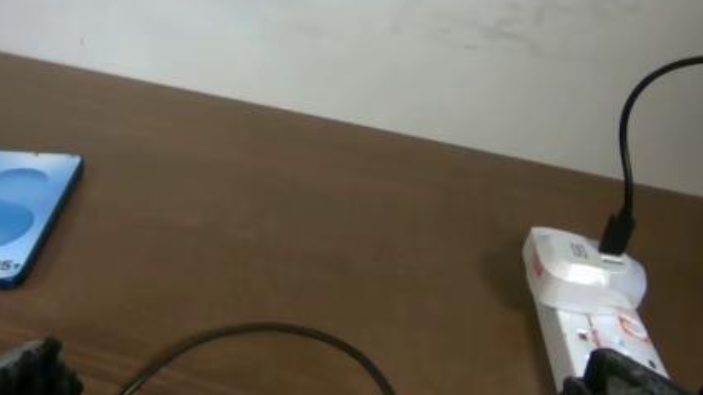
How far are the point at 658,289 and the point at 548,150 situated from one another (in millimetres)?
216

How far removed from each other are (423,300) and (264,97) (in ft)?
1.115

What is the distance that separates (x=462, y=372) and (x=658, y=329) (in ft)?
0.574

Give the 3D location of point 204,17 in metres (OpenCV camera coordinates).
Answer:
(-0.164, -0.199, 0.583)

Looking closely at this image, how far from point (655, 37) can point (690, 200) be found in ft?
0.628

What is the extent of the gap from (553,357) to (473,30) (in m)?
0.351

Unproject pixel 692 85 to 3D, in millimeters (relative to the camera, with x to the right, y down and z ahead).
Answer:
(357, -118, 575)

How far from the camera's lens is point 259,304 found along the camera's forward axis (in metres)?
0.351

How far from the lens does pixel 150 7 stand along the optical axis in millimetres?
583

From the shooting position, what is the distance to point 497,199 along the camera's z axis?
53.6 cm

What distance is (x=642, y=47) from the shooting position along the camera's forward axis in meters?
0.560

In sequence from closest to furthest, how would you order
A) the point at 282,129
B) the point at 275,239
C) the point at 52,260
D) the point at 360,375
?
the point at 360,375 < the point at 52,260 < the point at 275,239 < the point at 282,129

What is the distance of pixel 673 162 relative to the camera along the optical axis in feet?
2.033

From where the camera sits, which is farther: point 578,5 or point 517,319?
point 578,5

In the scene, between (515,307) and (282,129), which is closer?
(515,307)

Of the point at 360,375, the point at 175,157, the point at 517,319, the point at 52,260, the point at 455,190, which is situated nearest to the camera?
the point at 360,375

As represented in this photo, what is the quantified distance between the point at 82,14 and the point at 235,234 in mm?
372

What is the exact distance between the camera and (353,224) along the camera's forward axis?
17.74 inches

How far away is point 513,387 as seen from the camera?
333 millimetres

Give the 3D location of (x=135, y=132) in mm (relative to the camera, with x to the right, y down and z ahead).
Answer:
(-211, -64, 516)

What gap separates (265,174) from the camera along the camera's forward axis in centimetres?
49.4

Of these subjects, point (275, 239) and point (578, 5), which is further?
point (578, 5)

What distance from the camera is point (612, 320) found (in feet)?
1.169
